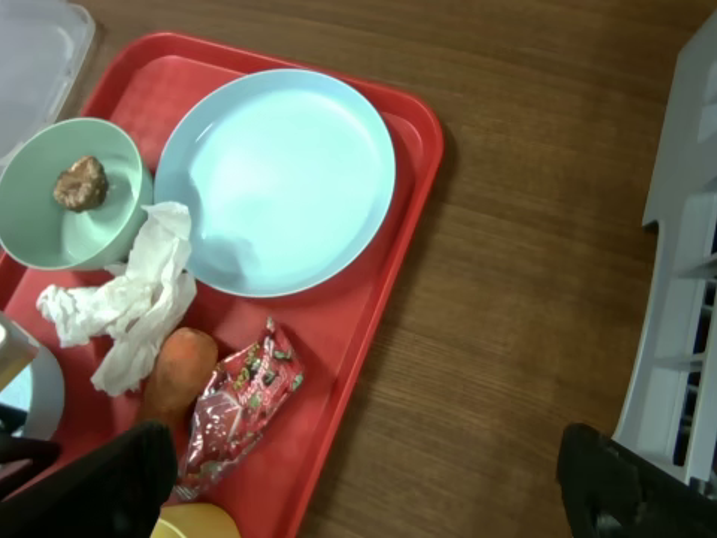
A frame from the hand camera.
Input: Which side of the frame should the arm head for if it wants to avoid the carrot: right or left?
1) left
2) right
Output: 2)
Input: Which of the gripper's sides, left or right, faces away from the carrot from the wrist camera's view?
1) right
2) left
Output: 1)
